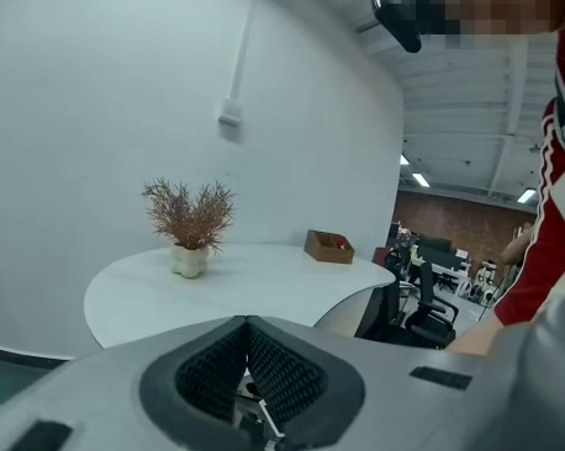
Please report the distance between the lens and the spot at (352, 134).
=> About 4.3 ft
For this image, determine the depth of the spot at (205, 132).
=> About 2.2 ft
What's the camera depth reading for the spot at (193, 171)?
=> About 2.2 ft
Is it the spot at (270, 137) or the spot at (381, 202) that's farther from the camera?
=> The spot at (381, 202)
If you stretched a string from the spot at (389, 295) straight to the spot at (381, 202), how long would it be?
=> About 3.1 ft
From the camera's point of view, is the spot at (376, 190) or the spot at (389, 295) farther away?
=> The spot at (376, 190)
